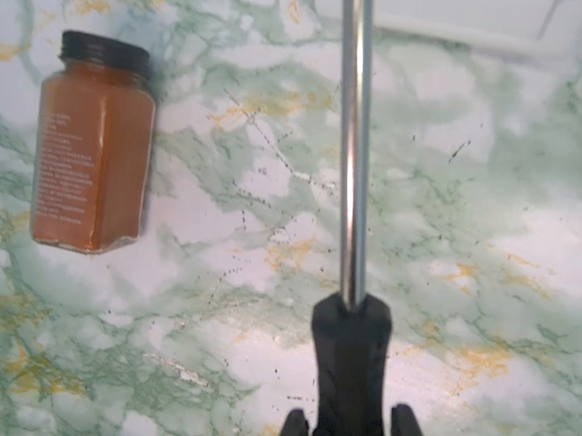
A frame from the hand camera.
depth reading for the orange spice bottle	0.208 m
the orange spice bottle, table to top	0.045 m
